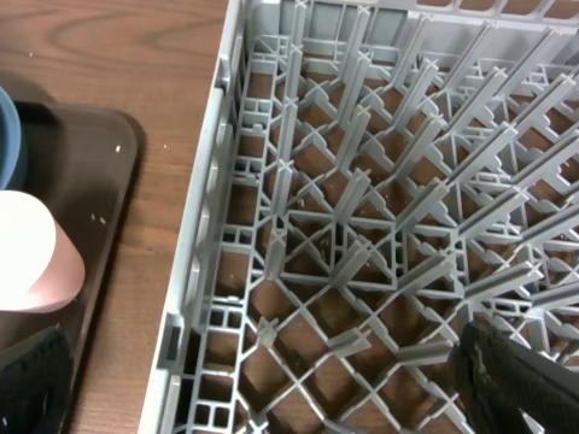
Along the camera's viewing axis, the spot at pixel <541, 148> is 39 cm out.
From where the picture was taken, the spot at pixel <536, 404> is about 7 cm away.
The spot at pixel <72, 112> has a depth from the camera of 36 cm.
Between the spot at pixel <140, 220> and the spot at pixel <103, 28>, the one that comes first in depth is the spot at pixel <140, 220>.
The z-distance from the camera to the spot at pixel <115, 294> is 31 cm.
